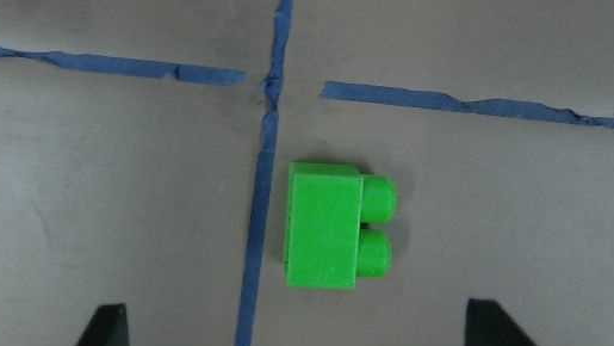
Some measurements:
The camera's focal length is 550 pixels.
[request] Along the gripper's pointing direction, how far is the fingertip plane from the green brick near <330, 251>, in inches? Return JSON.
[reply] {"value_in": 5.3}
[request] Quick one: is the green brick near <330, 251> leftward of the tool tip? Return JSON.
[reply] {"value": false}
